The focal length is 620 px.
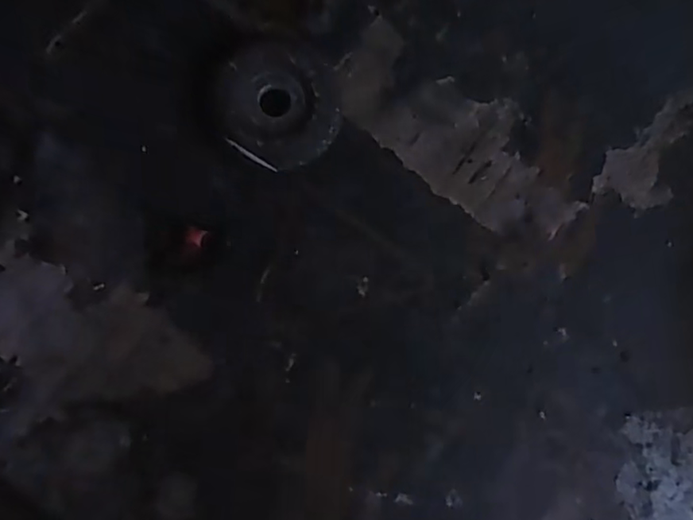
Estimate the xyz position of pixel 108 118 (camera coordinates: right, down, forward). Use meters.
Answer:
(-0.123, -0.073, 0.323)

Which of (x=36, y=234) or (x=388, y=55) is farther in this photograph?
(x=388, y=55)

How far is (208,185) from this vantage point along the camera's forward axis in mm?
323

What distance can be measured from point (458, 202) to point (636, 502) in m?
0.188

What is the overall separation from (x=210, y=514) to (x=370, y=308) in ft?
0.425

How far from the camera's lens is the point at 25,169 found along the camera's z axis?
12.43 inches

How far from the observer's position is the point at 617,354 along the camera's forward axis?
344 mm

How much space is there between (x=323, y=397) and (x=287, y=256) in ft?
0.247

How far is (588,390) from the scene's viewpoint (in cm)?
33.9

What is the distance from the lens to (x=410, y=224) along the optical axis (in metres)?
0.336

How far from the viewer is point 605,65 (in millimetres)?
356

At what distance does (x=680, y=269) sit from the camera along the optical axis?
35.1 cm

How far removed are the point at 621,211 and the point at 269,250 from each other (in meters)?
0.198

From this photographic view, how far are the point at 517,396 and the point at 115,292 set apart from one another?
0.217 meters

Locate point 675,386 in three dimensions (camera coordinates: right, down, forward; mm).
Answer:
(182, 70, 344)

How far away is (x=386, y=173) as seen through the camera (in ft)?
1.105

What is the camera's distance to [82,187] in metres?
0.317

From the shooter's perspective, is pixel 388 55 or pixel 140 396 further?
pixel 388 55

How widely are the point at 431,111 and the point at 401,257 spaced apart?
0.272 feet

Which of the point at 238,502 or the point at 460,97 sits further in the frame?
the point at 460,97

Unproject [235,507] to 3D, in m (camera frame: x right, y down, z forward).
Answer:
(-0.055, 0.123, 0.310)
